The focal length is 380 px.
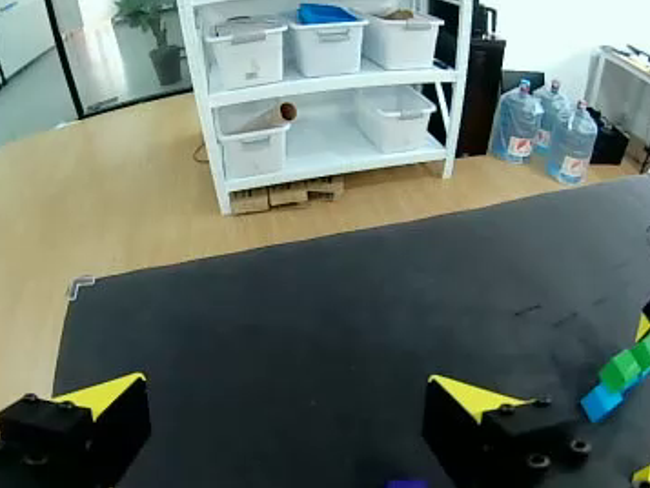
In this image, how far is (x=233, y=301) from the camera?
415 millimetres

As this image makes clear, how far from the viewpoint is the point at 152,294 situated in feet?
1.37

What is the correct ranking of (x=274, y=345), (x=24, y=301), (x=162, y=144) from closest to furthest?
(x=274, y=345)
(x=24, y=301)
(x=162, y=144)

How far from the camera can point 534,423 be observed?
6.7 cm

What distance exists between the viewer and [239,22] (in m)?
1.34

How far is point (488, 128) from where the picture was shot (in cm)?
192.9

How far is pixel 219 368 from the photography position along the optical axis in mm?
353

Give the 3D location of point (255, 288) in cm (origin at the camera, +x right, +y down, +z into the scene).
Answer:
(-7.8, 5.1, 42.9)

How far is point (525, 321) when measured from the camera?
1.286 ft

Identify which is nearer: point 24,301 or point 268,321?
point 268,321

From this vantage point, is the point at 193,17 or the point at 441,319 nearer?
the point at 441,319

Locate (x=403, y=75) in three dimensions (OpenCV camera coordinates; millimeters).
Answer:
(335, -690, 1454)

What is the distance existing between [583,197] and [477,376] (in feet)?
1.44

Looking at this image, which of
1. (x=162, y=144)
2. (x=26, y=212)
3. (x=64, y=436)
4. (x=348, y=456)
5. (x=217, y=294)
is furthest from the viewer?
(x=162, y=144)

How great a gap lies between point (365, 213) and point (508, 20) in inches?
63.01

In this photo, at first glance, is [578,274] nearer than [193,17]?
Yes

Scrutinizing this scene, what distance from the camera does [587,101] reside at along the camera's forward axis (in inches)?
91.91

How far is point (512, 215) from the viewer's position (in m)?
0.53

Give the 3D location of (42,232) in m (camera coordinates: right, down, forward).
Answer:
(-1.461, -0.060, 1.603)

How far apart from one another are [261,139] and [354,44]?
1.771 ft

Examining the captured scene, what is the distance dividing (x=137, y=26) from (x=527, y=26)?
109.14 inches

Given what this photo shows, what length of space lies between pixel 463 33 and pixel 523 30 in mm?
1002

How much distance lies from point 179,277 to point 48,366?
1.11 meters
